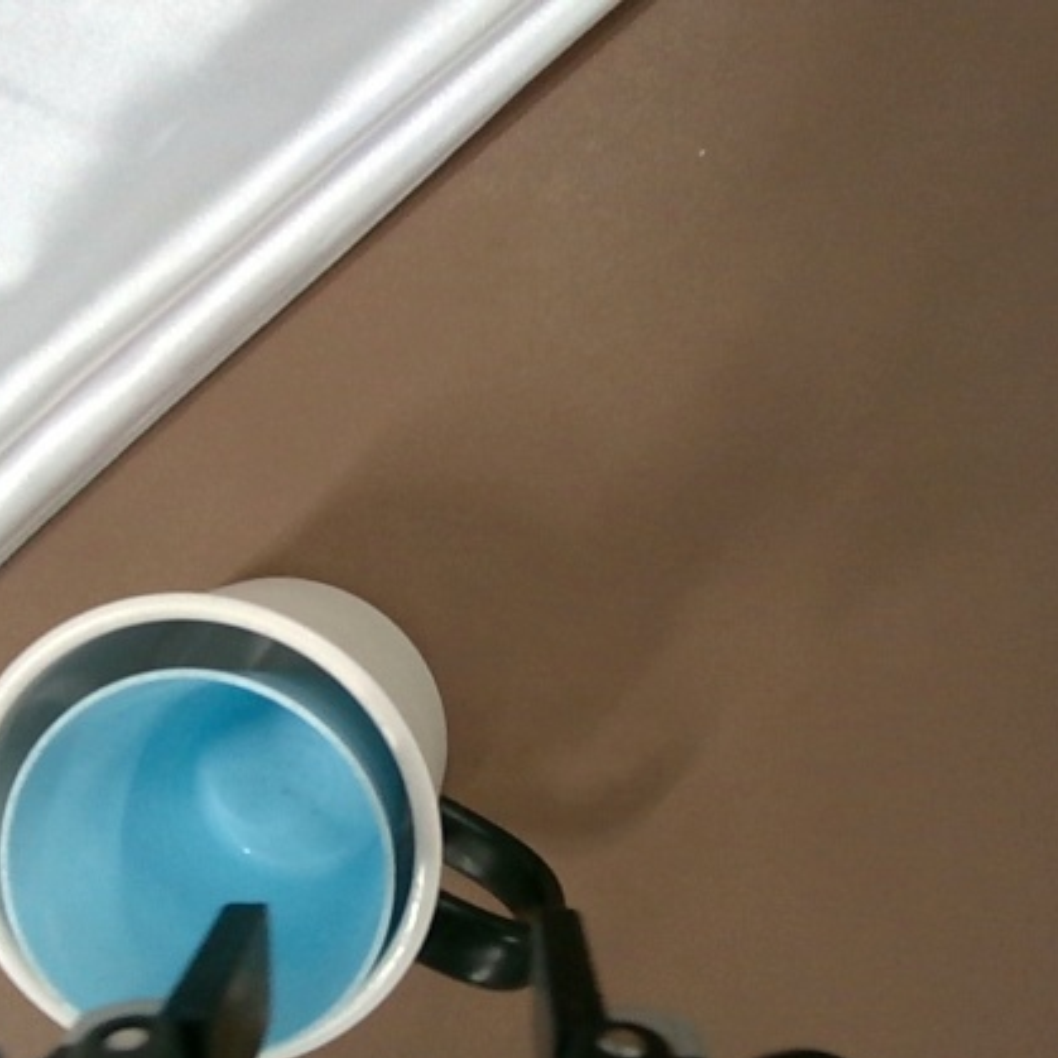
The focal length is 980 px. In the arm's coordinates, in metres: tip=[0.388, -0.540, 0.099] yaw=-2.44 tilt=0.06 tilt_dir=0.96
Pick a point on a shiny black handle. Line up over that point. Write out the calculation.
Shiny black handle: at (478, 945)
Where the gripper would land: (409, 943)
Gap right in the picture ~ 0.011 m
Gap up in the picture ~ -0.010 m
Picture right, in the arm's axes = (cos(yaw), sin(yaw)) = (cos(-2.44), sin(-2.44)) = (-0.764, -0.645)
Picture up, in the arm's axes = (-sin(yaw), cos(yaw)) = (0.645, -0.764)
Move = gap right * picture right + gap up * picture up = 0.011 * (-0.764, -0.645) + (-0.010) * (0.645, -0.764) = (-0.015, 0.001) m
Goal = tip + move = (0.388, -0.540) + (-0.015, 0.001) = (0.373, -0.539) m
Distance to move = sqrt((-0.015)**2 + 0.001**2) = 0.015 m
Already lined up (within 0.02 m)? 0.015 < 0.02, so yes
